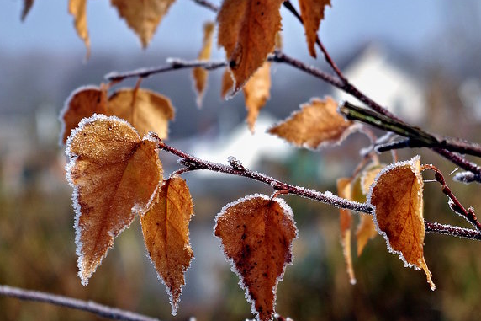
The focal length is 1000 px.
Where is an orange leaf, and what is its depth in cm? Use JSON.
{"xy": [108, 184], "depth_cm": 28.3}
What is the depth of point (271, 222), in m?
0.285
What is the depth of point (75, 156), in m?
0.283
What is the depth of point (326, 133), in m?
0.299
